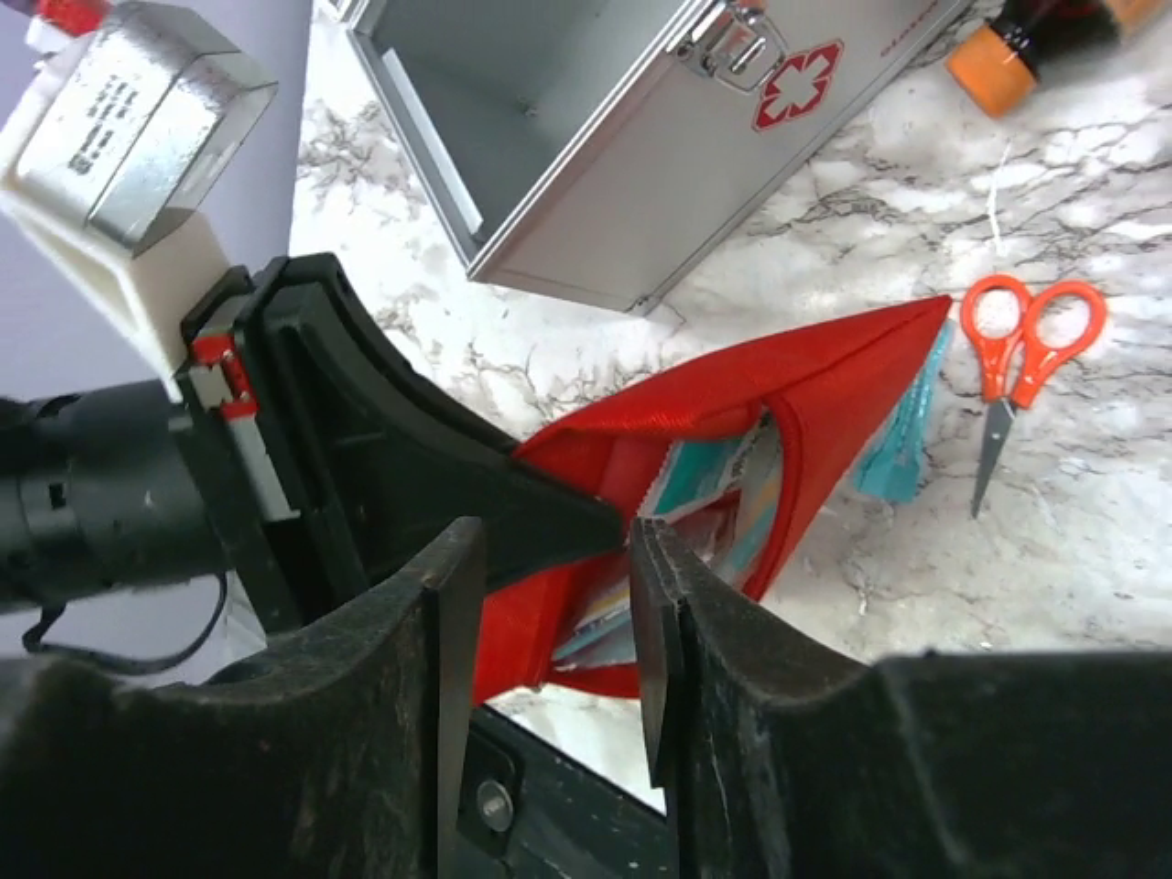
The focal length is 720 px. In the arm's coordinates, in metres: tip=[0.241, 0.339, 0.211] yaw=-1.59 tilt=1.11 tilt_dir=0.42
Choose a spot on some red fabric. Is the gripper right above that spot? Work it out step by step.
Red fabric: pixel (828, 379)
Where the gripper would land: (771, 514)
Gap right in the image ≈ 0.027 m
Gap up in the image ≈ 0.038 m
Image right, in the arm's axes = (cos(yaw), sin(yaw)) = (cos(-1.59), sin(-1.59)) = (-0.019, -1.000)
Image up, in the arm's axes = (-sin(yaw), cos(yaw)) = (1.000, -0.019)
Move = gap right × image right + gap up × image up = 0.027 × (-0.019, -1.000) + 0.038 × (1.000, -0.019) = (0.037, -0.028) m
Target = tip + move = (0.241, 0.339) + (0.037, -0.028) = (0.278, 0.311) m
Distance to move = √(0.037² + (-0.028)²) = 0.046 m
Lined up (within 0.02 m)? 0.046 ≥ 0.02, so no
